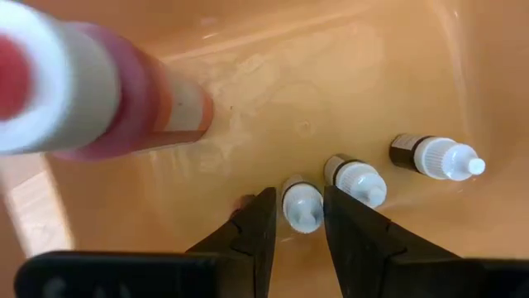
Seen from the camera, does reaching the small white-capped bottle at pixel x=302, y=195 from its left put the hand between the white cap at pixel x=64, y=117 and the small white-capped bottle at pixel x=302, y=195?
A. yes
B. no
Answer: A
Where should a robot be, left or right of the white cap at pixel x=64, y=117, to push it away from the side edge of the picture it's nearest?
A. left
B. right
Answer: A
In a camera frame with z pointing forward, is the z-offset from the small white-capped bottle at pixel x=302, y=195 to the white cap at pixel x=64, y=117 negative or positive?
A. positive
B. negative
Answer: B
